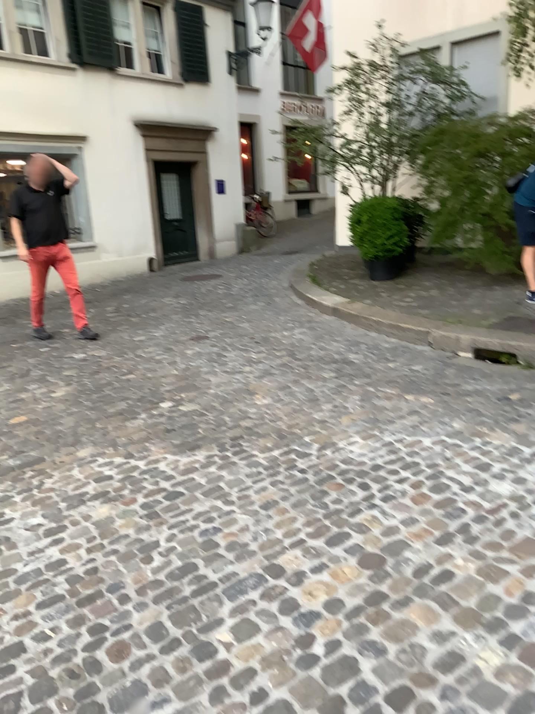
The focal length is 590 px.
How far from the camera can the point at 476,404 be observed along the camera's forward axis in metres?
3.77

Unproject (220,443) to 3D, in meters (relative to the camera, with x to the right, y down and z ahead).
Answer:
(-0.28, 0.52, 3.48)

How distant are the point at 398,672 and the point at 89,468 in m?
2.05

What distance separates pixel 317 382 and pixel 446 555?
2193 mm

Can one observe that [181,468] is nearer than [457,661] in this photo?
No

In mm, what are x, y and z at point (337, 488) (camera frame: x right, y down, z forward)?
(333, 646, 2887)

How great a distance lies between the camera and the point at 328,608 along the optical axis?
2.09m

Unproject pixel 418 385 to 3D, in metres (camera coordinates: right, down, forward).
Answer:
(1.06, 0.21, 4.22)

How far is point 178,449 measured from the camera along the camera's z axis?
11.3 feet

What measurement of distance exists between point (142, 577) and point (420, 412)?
6.74 ft

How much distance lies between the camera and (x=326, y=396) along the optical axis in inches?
162

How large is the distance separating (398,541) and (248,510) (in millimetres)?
708

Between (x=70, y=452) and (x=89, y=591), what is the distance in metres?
1.36

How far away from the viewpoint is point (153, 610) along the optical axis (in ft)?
7.05

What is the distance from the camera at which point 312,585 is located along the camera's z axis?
2.21 meters

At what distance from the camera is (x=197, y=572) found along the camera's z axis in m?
2.35

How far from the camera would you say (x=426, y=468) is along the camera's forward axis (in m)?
2.99

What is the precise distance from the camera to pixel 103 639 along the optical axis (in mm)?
2039

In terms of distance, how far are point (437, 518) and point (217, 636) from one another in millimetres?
1086
